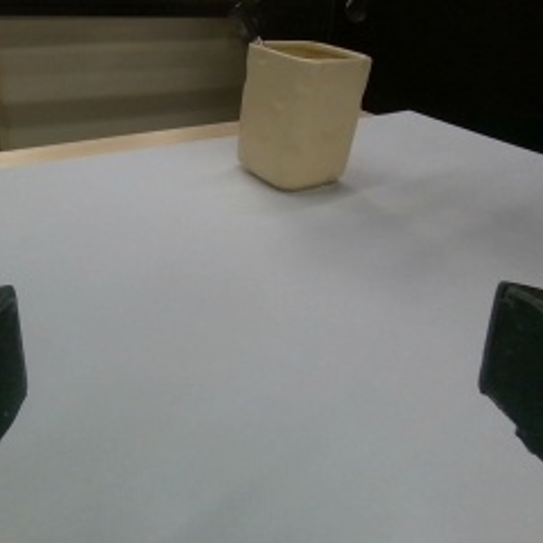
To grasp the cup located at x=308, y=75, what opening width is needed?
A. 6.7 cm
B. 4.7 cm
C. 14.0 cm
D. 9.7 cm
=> D
